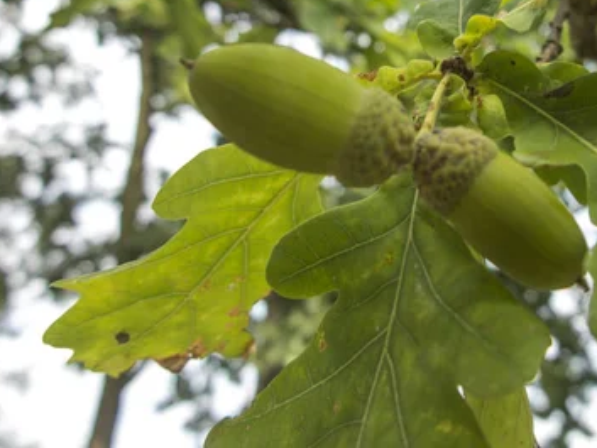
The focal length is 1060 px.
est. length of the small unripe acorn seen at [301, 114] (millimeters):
31
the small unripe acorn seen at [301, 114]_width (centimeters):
1.5
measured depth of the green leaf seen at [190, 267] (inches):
6.9
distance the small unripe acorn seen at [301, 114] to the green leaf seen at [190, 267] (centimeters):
5.1
